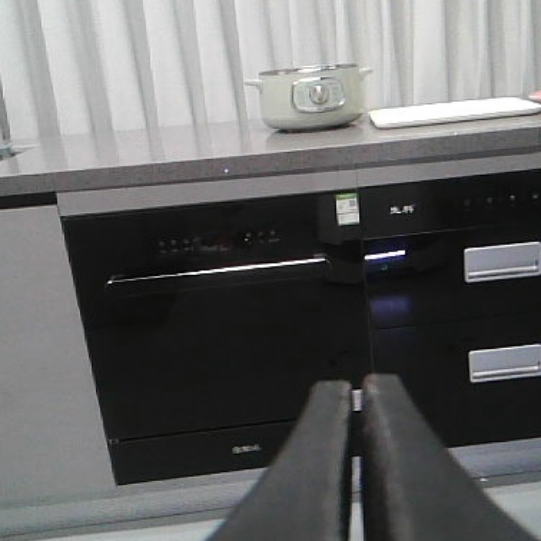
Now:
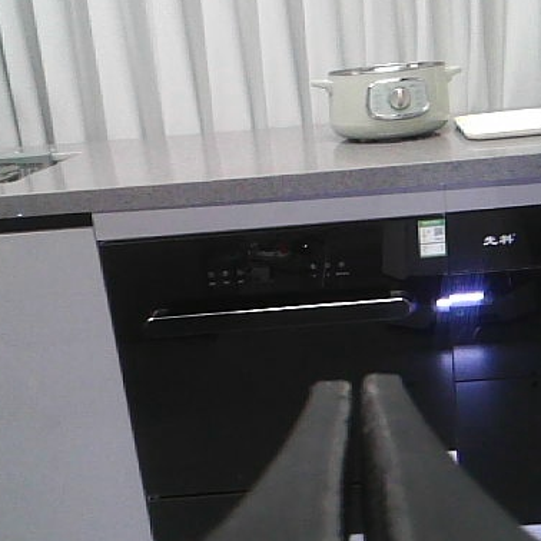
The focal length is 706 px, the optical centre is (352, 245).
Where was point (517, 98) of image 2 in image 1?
[425, 94]
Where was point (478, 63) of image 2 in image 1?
[390, 64]
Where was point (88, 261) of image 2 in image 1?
[52, 234]
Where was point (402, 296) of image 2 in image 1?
[324, 258]
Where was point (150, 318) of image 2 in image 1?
[109, 281]
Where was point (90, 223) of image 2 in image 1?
[54, 201]
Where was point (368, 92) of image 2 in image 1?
[292, 89]
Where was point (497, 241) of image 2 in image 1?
[400, 210]
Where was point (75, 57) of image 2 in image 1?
[27, 59]
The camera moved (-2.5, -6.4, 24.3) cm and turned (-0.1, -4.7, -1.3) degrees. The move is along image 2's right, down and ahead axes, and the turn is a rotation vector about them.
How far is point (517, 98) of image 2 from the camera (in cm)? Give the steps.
In image 1: (425, 94)
Lens distortion: small
Corrected for the turn = (425, 94) rotated by (0.1, 4.7, 1.3) degrees = (488, 93)
Parallax in x = 488 - 517 = -29 px
Pixels from centre = 488 - 352 = 136 px
Depth = (focal length * move right - pixels from centre * move ahead) / parallax = (706 * (-2.5) - 136 * 24.3) / (-29) = (-1765 - 3304.8) / (-29) = -5069.8 / (-29) = 174.8 cm
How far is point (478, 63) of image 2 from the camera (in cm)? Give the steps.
In image 1: (390, 64)
Lens distortion: small
Corrected for the turn = (390, 64) rotated by (0.1, 4.7, 1.3) degrees = (453, 63)
Parallax in x = 453 - 478 = -25 px
Pixels from centre = 453 - 352 = 101 px
Depth = (focal length * move right - pixels from centre * move ahead) / parallax = (706 * (-2.5) - 101 * 24.3) / (-25) = (-1765 - 2454.3) / (-25) = -4219.3 / (-25) = 168.8 cm
